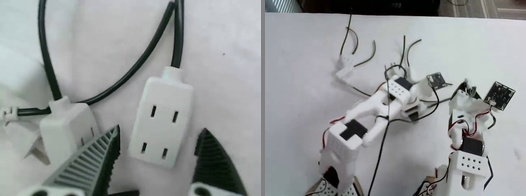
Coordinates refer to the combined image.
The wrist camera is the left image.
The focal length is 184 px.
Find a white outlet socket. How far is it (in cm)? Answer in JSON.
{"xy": [161, 124], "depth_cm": 9.9}
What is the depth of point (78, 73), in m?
0.12
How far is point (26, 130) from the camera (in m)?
0.12
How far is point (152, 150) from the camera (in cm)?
10.3
